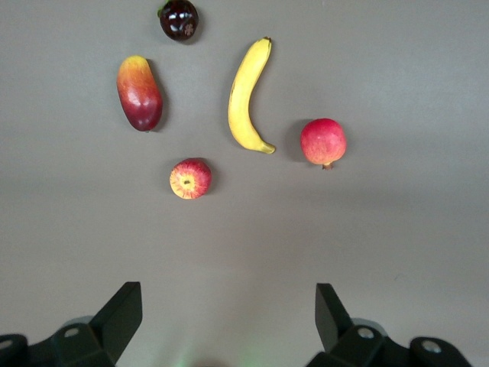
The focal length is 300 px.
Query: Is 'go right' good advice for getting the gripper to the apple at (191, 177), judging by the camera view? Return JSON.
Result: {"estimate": "no"}
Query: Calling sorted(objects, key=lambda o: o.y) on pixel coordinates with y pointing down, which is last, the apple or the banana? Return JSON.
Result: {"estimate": "the apple"}
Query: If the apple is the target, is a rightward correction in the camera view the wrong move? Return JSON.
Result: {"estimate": "yes"}
